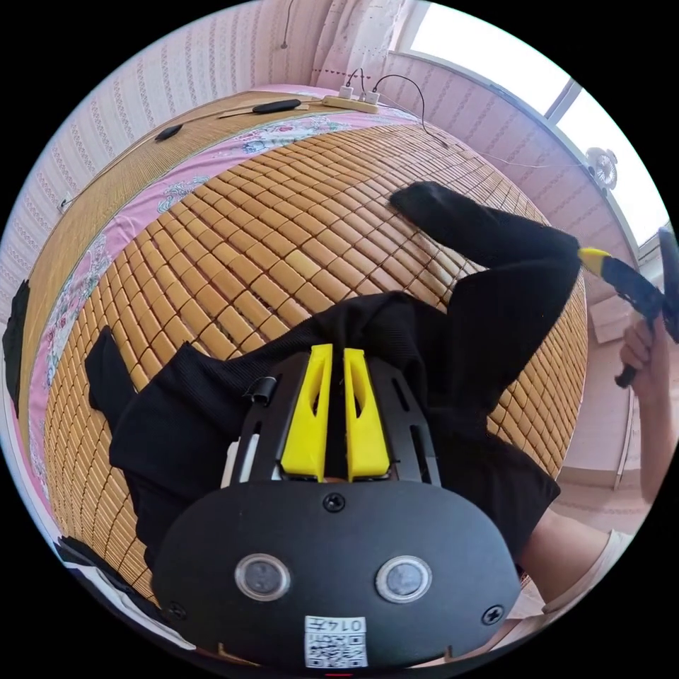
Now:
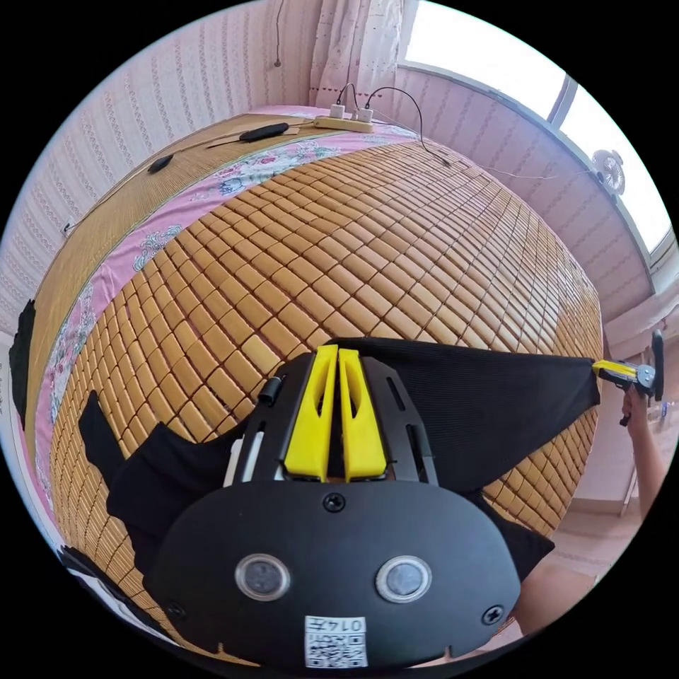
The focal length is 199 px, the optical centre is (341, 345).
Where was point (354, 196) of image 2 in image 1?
[369, 162]
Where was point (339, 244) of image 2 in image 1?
[362, 194]
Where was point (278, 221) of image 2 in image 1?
[307, 175]
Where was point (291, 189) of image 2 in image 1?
[314, 151]
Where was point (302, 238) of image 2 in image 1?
[330, 186]
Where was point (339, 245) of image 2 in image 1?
[362, 194]
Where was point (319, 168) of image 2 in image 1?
[335, 138]
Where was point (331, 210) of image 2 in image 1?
[351, 169]
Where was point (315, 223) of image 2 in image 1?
[340, 178]
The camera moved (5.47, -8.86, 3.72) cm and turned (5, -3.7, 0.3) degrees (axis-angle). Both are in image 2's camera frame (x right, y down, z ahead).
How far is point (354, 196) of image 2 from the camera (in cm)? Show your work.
Match in image 1: (369, 162)
Lens distortion: too large to triangulate
Depth ≈ 30.0 cm
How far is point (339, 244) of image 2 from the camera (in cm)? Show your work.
Match in image 1: (362, 194)
Lens distortion: too large to triangulate
Depth ≈ 26.0 cm
